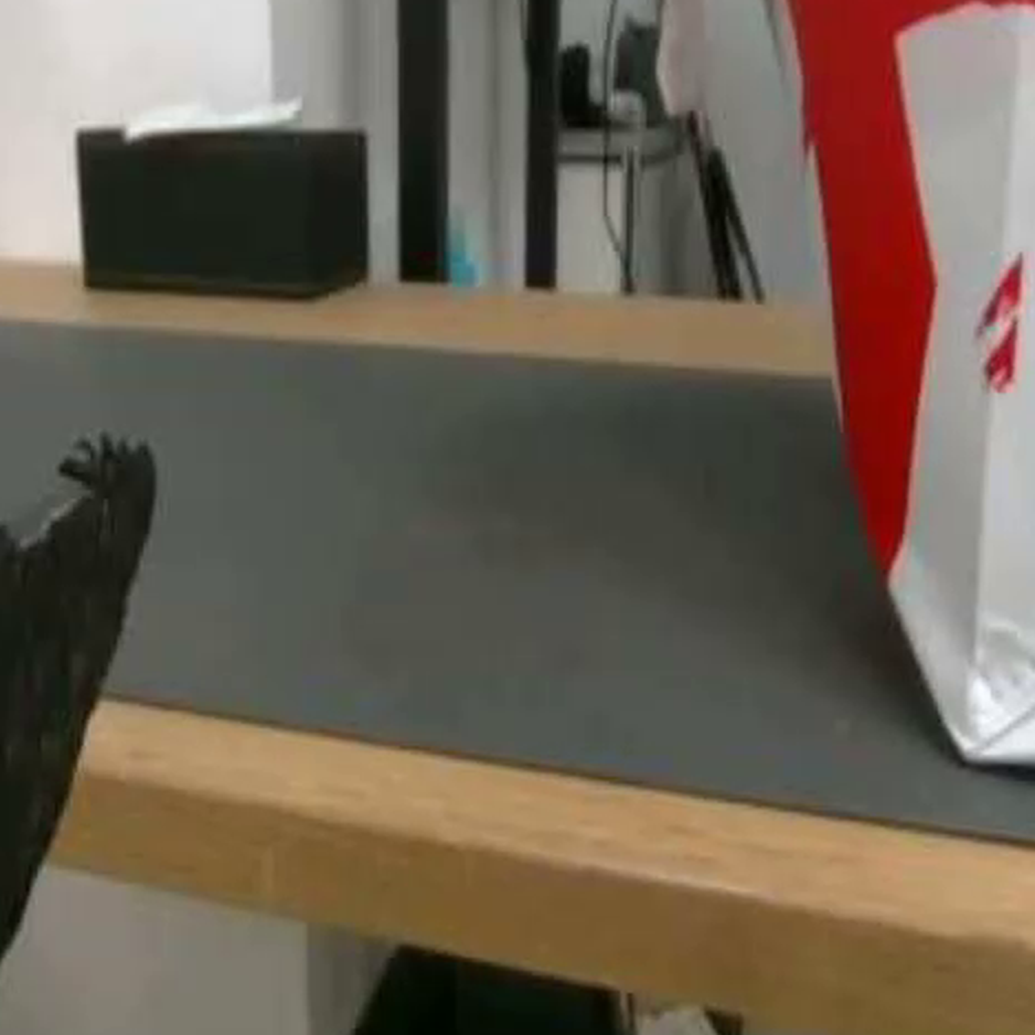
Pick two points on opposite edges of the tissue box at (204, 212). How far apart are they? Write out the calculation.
Physical size: about 22.5 cm
Edge pixels: (80, 212), (365, 212)
Size in the image = 365 - 80 = 285 px
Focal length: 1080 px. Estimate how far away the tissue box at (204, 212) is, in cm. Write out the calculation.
Depth = focal length * physical size / size in the image = 1080 * 22.5 / 285 = 85.3 cm
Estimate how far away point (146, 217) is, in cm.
84.3
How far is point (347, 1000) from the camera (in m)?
1.192
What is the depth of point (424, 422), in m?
0.529
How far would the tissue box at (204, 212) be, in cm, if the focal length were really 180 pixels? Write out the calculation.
Depth = focal length * physical size / size in the image = 180 * 22.5 / 285 = 14.2 cm
